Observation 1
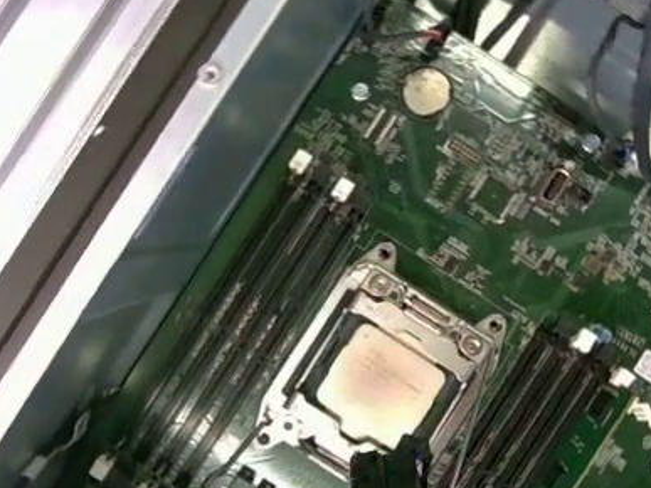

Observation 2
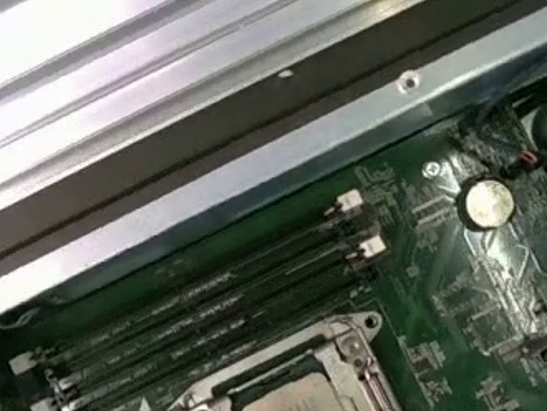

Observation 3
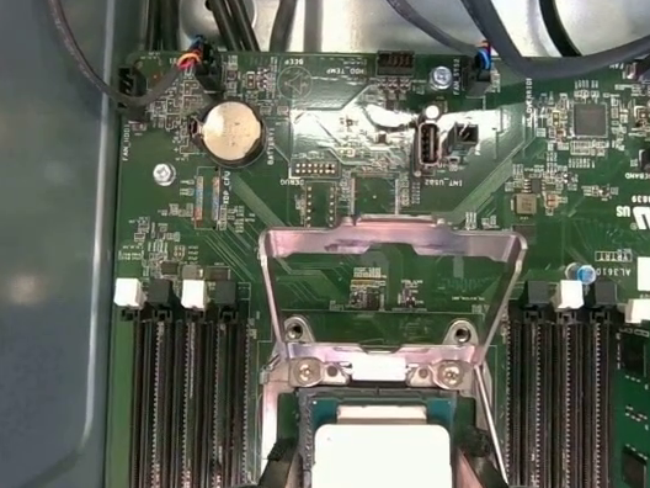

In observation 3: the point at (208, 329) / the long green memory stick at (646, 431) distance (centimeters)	13.7
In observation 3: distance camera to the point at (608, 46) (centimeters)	18.0
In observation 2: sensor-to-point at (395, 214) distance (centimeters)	28.4
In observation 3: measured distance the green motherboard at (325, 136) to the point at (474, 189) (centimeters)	5.4
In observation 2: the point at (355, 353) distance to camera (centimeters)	27.1
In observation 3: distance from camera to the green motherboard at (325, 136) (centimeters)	17.0
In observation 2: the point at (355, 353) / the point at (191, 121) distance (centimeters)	16.7
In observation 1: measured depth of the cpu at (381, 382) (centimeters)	27.9
